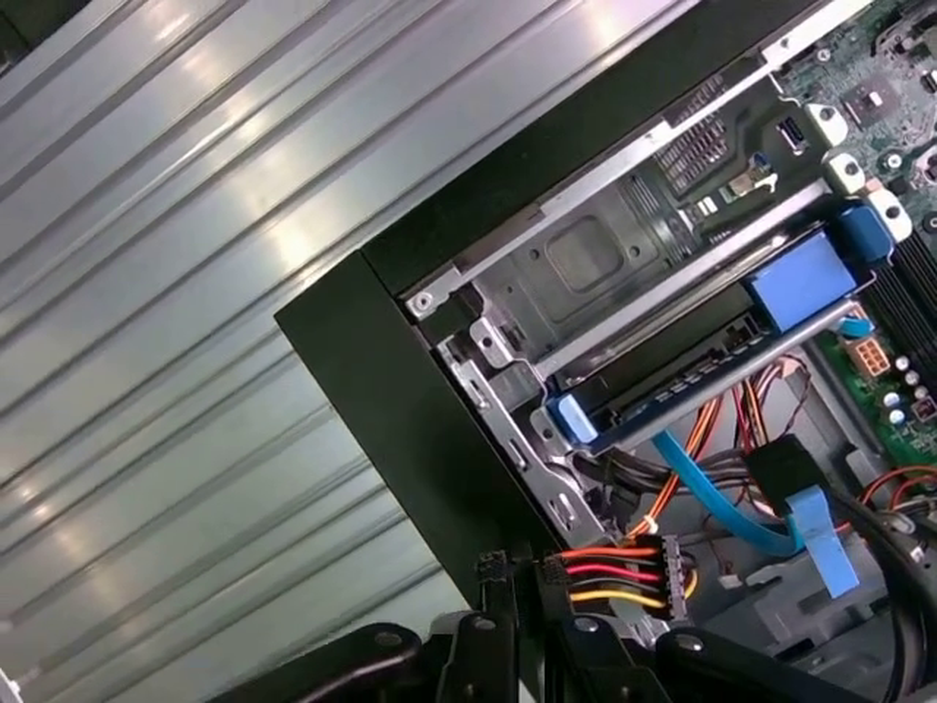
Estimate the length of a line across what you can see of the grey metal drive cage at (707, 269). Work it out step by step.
Actual size ≈ 14.0 cm
Edges: (487, 425), (854, 166)
Size in pixels = sqrt((854 - 487)^2 + (425 - 166)^2) = 449 px
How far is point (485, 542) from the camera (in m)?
0.184
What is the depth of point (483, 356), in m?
0.193
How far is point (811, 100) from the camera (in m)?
0.306
